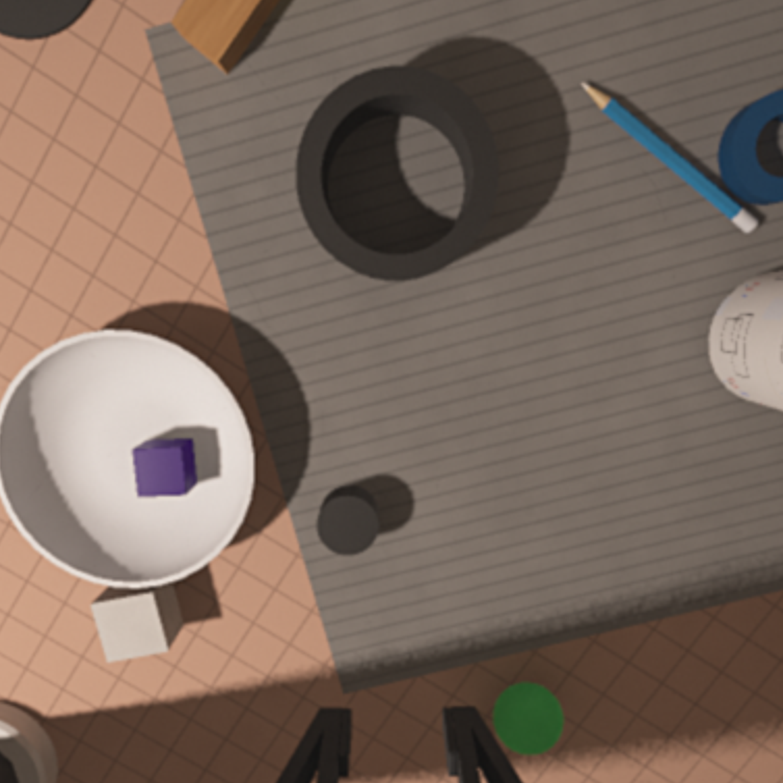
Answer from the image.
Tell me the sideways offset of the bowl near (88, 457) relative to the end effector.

Left 18.1 centimetres

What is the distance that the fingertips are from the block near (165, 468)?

Roughly 32.7 centimetres

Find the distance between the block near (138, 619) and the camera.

Roughly 46.4 centimetres

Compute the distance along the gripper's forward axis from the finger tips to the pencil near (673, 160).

Roughly 32.9 centimetres

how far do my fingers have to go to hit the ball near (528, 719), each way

Right 8.2 centimetres / down 17.8 centimetres / forward 28.8 centimetres

